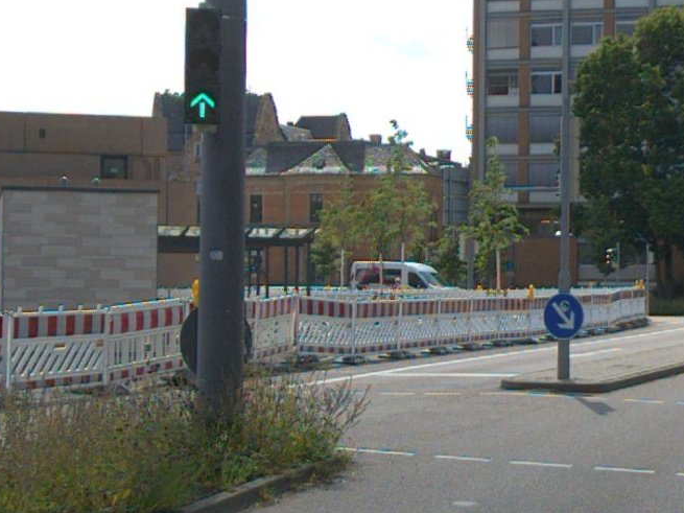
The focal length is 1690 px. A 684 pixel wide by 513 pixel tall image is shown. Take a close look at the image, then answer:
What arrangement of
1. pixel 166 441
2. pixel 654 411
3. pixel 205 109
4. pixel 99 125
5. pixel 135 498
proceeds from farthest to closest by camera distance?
pixel 99 125, pixel 654 411, pixel 205 109, pixel 166 441, pixel 135 498

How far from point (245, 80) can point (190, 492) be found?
12.2 feet

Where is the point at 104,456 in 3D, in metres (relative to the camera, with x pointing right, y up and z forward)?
(-1.25, -1.01, 9.02)

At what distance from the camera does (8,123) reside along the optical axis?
67601 millimetres

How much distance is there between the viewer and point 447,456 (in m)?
14.0

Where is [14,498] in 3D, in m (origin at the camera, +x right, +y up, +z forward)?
(-1.58, -1.12, 8.28)

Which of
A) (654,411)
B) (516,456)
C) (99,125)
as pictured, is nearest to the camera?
(516,456)

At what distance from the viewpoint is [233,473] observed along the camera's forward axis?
11.1 metres

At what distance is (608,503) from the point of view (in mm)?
11282

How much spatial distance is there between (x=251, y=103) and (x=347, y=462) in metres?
2.68

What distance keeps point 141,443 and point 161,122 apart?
5989 centimetres

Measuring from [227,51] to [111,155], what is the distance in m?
56.7

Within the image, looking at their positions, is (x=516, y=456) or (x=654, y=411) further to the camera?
(x=654, y=411)

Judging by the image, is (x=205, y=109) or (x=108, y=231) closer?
(x=205, y=109)

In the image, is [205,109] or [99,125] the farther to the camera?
[99,125]

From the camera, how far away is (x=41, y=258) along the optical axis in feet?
100.0

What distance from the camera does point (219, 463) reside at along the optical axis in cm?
1150

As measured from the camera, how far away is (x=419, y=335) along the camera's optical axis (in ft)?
109

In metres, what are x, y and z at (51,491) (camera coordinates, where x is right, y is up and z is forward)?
(-1.52, -1.18, 9.02)

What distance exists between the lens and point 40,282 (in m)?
30.5

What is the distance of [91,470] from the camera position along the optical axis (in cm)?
921

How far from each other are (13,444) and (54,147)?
6045cm

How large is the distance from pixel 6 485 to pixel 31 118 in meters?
60.8
